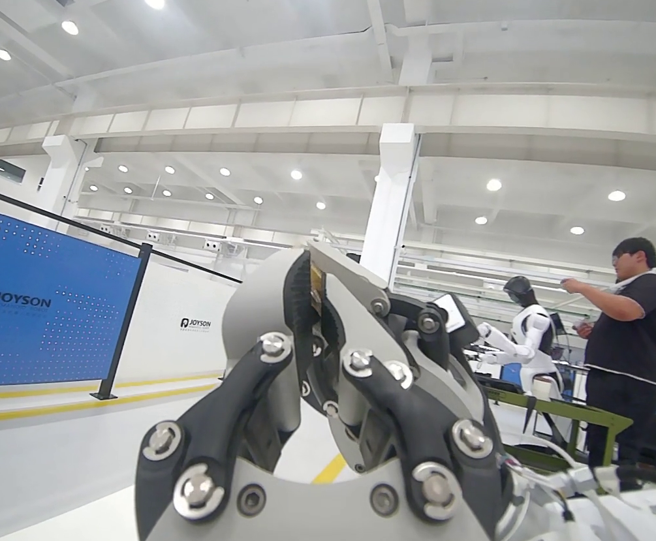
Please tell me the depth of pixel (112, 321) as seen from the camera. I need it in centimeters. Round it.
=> Around 206 centimeters.
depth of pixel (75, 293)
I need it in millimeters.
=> Around 1838 millimeters.
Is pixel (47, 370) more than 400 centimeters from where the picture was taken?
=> No.
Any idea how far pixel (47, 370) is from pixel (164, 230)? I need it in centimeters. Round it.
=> Around 645 centimeters.
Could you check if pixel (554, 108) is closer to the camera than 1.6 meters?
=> No.
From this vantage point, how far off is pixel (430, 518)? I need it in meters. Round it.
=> Around 0.06 meters.
